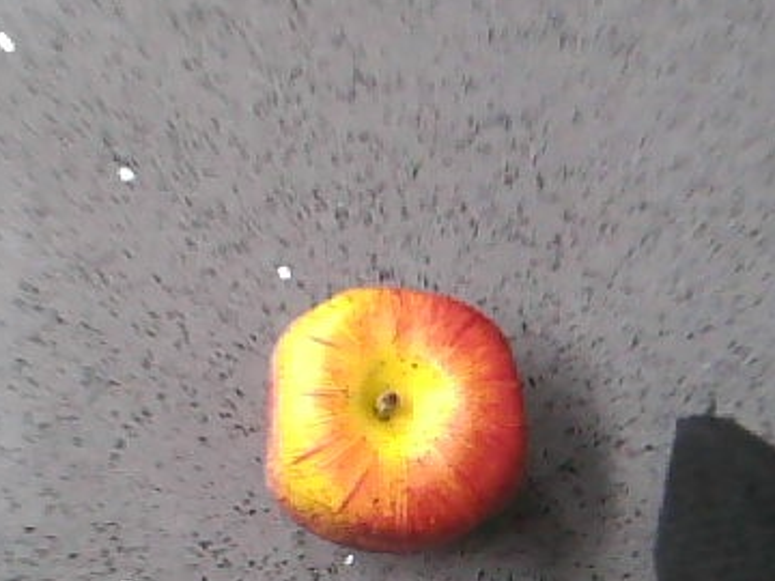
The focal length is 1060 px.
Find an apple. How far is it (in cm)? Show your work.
Position in the image: (395, 392)
Endpoints: (392, 549), (404, 289)
Size in the image = √((404 − 392)² + (549 − 289)²) = 260 px
Physical size ≈ 6.5 cm
Depth = focal length × physical size / size in the image = 1060 × 6.5 / 260 = 26.5 cm
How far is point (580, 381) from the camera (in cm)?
32.9
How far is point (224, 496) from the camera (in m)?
0.318
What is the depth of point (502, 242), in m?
0.346
